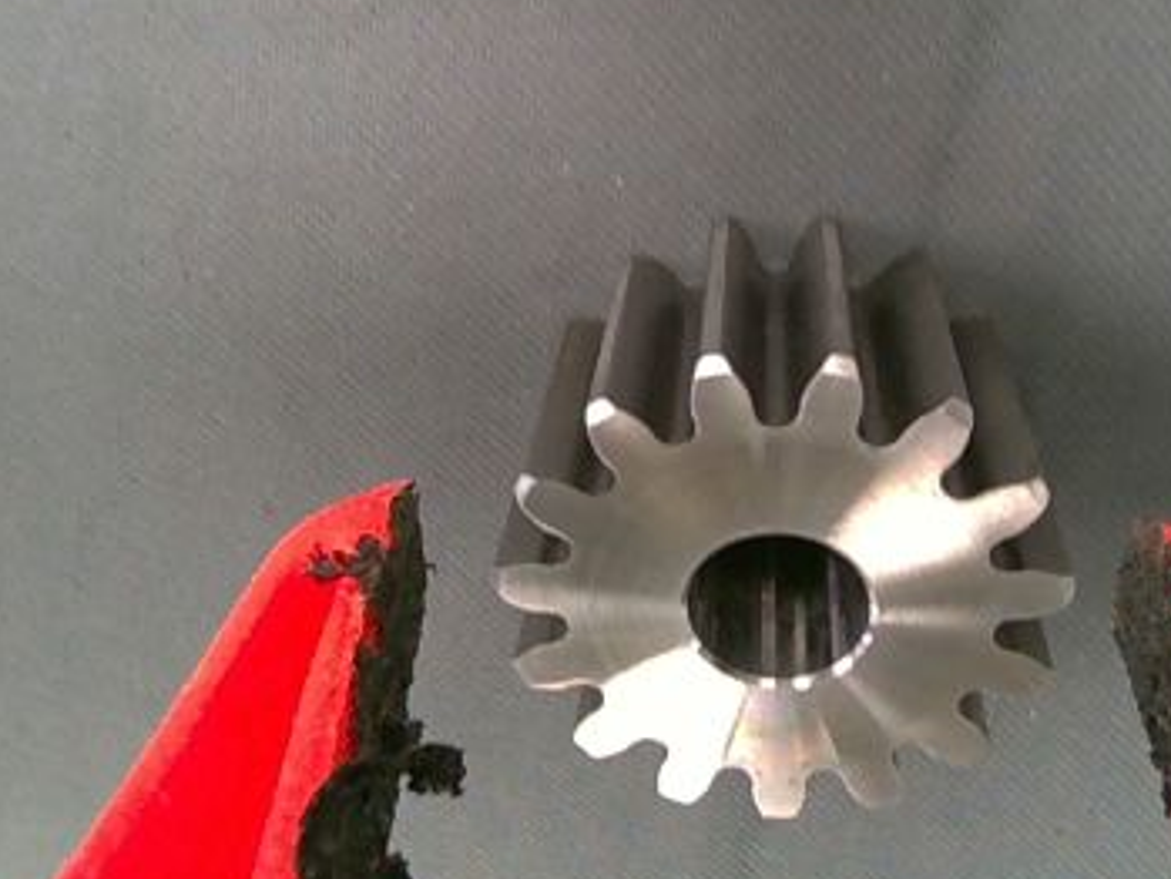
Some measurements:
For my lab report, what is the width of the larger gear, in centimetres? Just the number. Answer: 4.3
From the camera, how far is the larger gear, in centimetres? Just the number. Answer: 11.1
